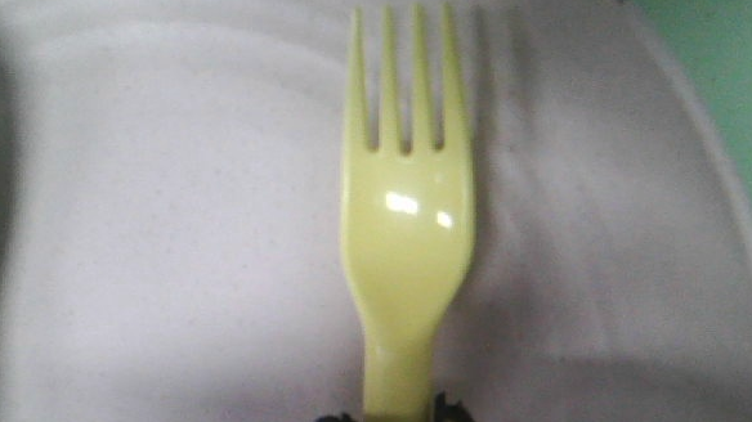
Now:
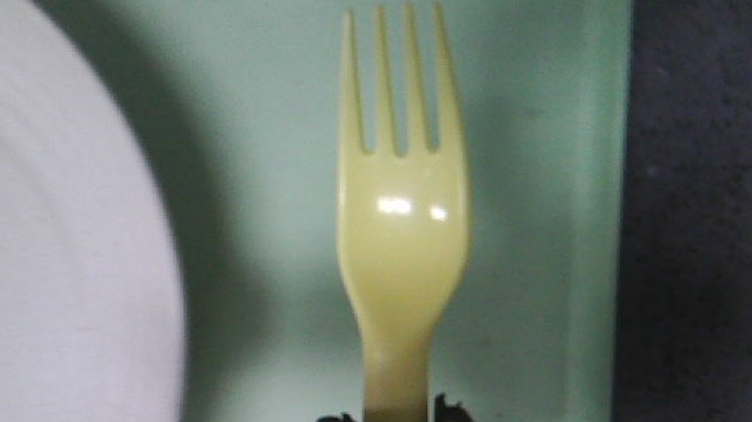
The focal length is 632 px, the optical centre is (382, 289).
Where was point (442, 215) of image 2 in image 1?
moved
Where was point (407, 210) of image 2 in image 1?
moved
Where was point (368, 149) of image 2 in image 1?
moved
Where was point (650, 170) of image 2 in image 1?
out of view
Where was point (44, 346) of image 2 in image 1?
out of view
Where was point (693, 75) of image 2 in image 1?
out of view
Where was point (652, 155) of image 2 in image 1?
out of view
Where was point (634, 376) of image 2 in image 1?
out of view
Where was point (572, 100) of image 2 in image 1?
out of view
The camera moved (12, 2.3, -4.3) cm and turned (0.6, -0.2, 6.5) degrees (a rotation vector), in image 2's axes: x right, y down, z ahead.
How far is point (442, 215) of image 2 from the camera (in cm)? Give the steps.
In image 1: it moved, so can't triangulate
Depth by eye ≈ 11.6 cm
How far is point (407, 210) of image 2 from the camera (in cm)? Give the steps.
In image 1: it moved, so can't triangulate
Depth by eye ≈ 11.7 cm
